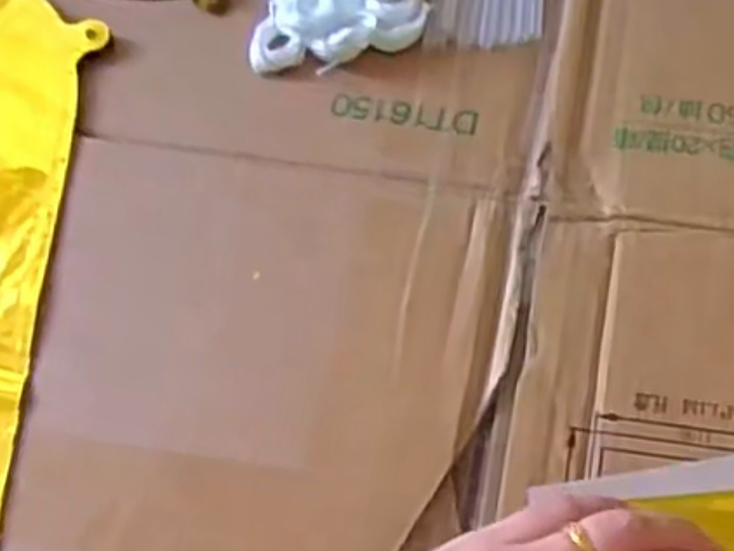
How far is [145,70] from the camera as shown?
1.566 feet

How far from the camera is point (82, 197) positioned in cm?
44.1

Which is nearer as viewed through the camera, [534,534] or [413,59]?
[534,534]

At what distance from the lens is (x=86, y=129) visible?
458mm

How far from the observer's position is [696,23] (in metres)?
0.446

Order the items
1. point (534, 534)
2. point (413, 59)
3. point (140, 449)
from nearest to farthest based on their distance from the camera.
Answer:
point (534, 534) < point (140, 449) < point (413, 59)

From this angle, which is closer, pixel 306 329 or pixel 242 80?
pixel 306 329

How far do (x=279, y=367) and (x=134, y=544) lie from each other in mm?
82

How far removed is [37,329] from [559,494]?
21.9 cm

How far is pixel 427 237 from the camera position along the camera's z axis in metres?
0.406

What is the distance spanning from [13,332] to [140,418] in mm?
63

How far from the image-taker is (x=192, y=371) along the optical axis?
39.5 cm

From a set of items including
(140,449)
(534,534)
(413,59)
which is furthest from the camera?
(413,59)

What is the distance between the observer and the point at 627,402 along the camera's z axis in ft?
1.177

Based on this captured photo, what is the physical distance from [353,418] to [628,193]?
14.6 centimetres

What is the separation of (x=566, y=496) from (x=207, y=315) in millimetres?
168

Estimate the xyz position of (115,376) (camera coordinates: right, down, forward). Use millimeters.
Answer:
(-95, 40, 399)

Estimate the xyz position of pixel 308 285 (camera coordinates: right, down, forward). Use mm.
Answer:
(-22, 5, 404)

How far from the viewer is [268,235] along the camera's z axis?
418 mm

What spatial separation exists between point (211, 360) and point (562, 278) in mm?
140

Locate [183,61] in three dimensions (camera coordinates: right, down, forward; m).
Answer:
(-0.080, -0.096, 0.477)

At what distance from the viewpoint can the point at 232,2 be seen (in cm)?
48.9
